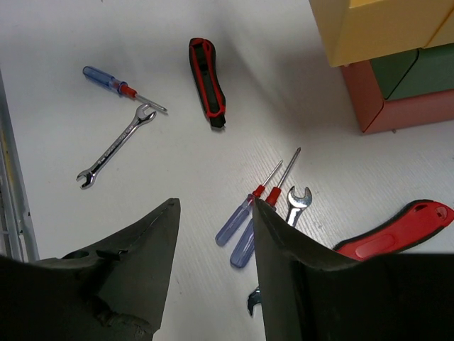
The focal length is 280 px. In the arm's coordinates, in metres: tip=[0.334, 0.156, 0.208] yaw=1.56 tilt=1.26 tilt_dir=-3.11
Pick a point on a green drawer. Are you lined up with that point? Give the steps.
Green drawer: at (419, 72)
Going straight down, the gripper lands at: (237, 246)
Offset right in the image: about 0.166 m
Offset up in the image: about 0.132 m
Image right, in the arm's axes = (cos(yaw), sin(yaw)) = (cos(1.56), sin(1.56)) = (0.011, 1.000)
Image up, in the arm's axes = (-sin(yaw), cos(yaw)) = (-1.000, 0.011)
Move = offset right * image right + offset up * image up = 0.166 * (0.011, 1.000) + 0.132 * (-1.000, 0.011) = (-0.130, 0.167) m
New position = tip + move = (0.334, 0.156) + (-0.130, 0.167) = (0.204, 0.323) m
Length of the move = sqrt((-0.130)^2 + 0.167^2) = 0.212 m
Lined up (within 0.02 m)? 0.212 >= 0.02, so no
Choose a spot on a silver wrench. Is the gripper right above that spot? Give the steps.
Silver wrench: at (296, 199)
Going straight down, the gripper lands at: (237, 246)
Offset right in the image: about 0.071 m
Offset up in the image: about 0.057 m
Image right, in the arm's axes = (cos(yaw), sin(yaw)) = (cos(1.56), sin(1.56)) = (0.011, 1.000)
Image up, in the arm's axes = (-sin(yaw), cos(yaw)) = (-1.000, 0.011)
Move = offset right * image right + offset up * image up = 0.071 * (0.011, 1.000) + 0.057 * (-1.000, 0.011) = (-0.056, 0.072) m
New position = tip + move = (0.334, 0.156) + (-0.056, 0.072) = (0.278, 0.228) m
Length of the move = sqrt((-0.056)^2 + 0.072^2) = 0.091 m
Lined up (within 0.02 m)? 0.091 >= 0.02, so no
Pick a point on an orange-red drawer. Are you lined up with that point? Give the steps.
Orange-red drawer: at (386, 107)
Going straight down, the gripper lands at: (237, 246)
Offset right in the image: about 0.163 m
Offset up in the image: about 0.134 m
Image right, in the arm's axes = (cos(yaw), sin(yaw)) = (cos(1.56), sin(1.56)) = (0.011, 1.000)
Image up, in the arm's axes = (-sin(yaw), cos(yaw)) = (-1.000, 0.011)
Move = offset right * image right + offset up * image up = 0.163 * (0.011, 1.000) + 0.134 * (-1.000, 0.011) = (-0.132, 0.164) m
New position = tip + move = (0.334, 0.156) + (-0.132, 0.164) = (0.202, 0.320) m
Length of the move = sqrt((-0.132)^2 + 0.164^2) = 0.211 m
Lined up (within 0.02 m)? 0.211 >= 0.02, so no
